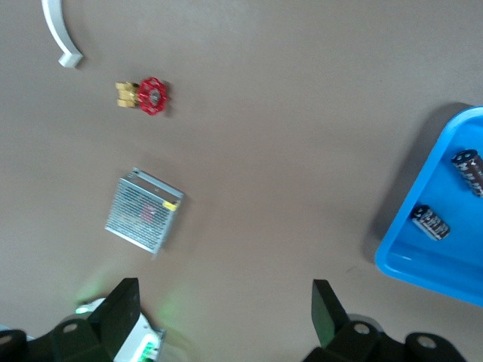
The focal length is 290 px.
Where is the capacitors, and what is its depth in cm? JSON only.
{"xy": [431, 222], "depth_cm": 40.2}
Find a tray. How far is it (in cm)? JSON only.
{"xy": [400, 256], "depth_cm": 45.5}
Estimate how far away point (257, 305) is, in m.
0.55
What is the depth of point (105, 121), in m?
0.47
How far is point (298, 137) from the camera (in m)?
0.42
